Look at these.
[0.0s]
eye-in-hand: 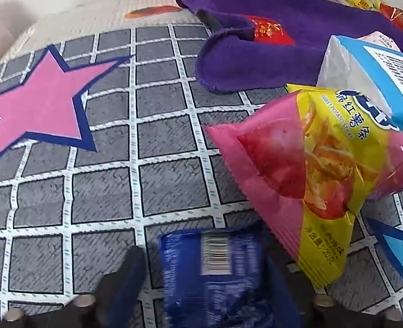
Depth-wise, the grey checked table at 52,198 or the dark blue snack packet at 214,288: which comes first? The dark blue snack packet.
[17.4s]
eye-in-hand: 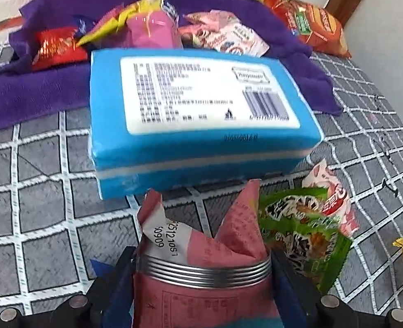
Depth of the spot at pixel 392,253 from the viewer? About 0.195 meters.
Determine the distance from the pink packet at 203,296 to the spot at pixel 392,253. About 0.230 meters.
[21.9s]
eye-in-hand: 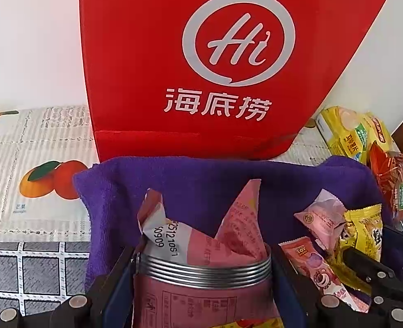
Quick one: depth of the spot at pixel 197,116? About 0.229 meters.
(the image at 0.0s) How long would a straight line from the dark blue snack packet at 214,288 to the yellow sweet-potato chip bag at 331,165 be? About 0.070 meters.
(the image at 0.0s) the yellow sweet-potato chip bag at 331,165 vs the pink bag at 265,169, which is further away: The pink bag.
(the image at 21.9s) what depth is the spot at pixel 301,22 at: About 0.155 meters.
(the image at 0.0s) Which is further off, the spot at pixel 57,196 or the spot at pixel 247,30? The spot at pixel 247,30.
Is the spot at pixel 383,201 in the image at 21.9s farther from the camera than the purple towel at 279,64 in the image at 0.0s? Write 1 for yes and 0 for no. 1
